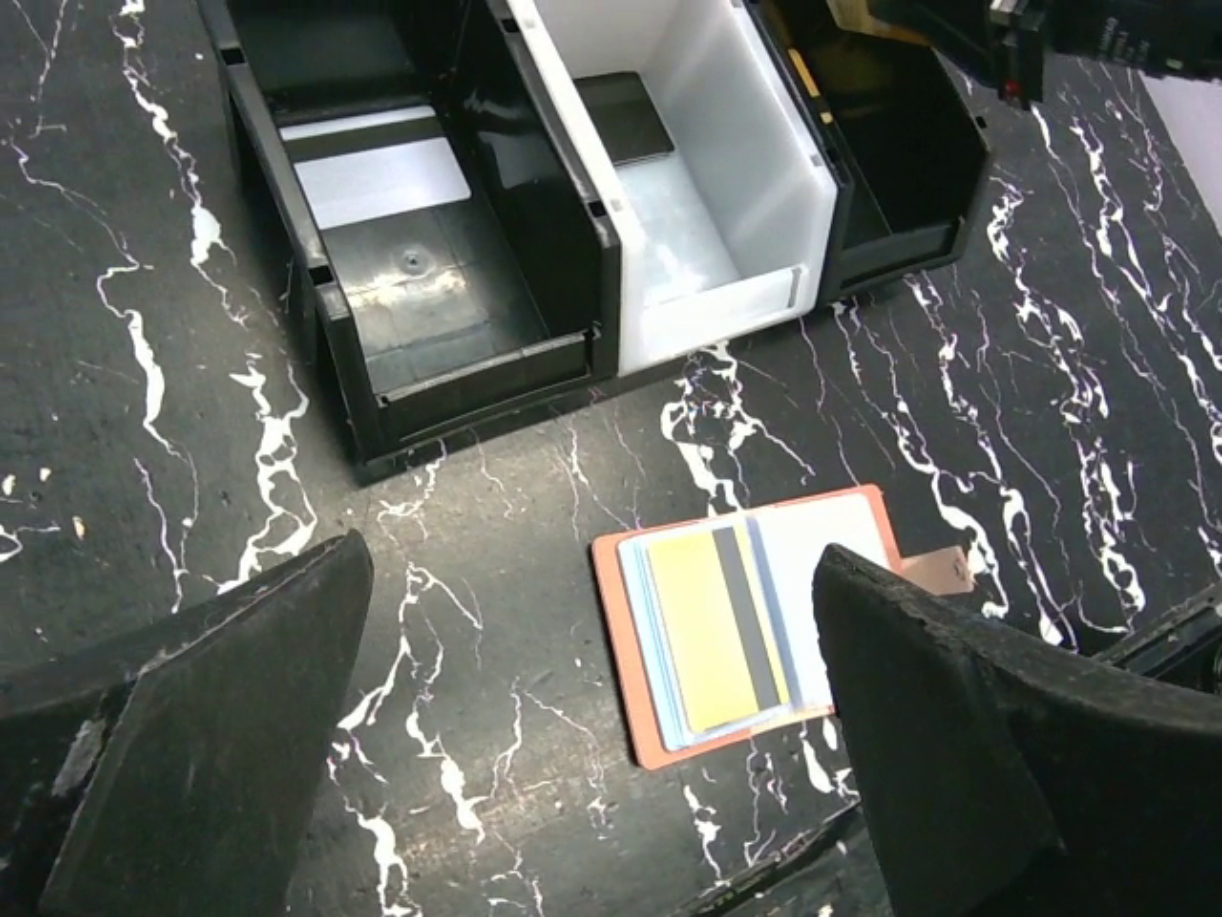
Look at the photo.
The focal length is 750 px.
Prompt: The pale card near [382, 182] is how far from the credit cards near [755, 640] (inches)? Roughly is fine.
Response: 11 inches.

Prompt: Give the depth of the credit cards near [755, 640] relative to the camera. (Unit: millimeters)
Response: 349 millimeters.

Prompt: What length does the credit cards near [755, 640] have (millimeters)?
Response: 87 millimeters.

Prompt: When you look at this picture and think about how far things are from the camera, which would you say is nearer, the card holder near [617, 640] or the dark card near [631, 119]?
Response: The card holder.

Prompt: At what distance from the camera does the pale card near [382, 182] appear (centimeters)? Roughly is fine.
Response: 36 centimeters.

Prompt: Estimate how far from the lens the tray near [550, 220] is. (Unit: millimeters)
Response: 326 millimeters.

